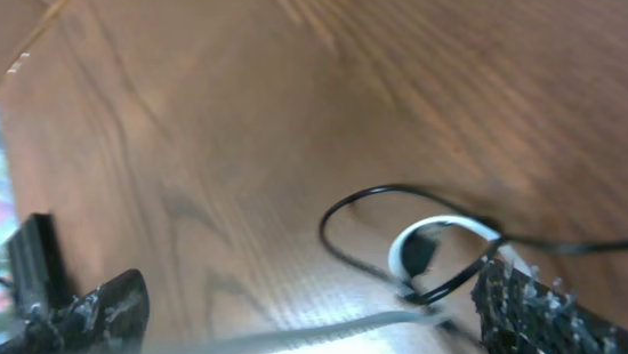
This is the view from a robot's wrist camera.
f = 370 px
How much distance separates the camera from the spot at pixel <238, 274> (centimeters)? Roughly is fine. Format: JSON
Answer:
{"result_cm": 32}
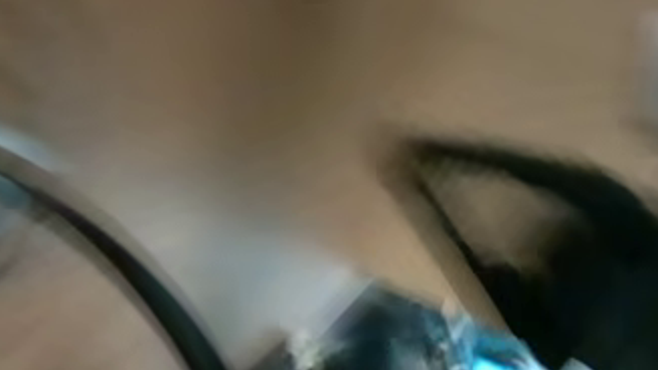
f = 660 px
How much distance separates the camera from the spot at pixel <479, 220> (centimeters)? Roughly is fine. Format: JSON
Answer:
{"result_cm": 25}
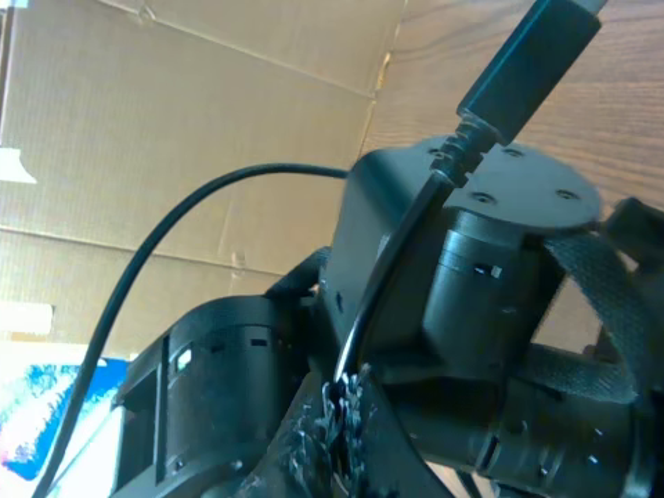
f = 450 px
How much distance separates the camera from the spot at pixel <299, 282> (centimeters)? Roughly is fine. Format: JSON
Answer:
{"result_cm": 18}
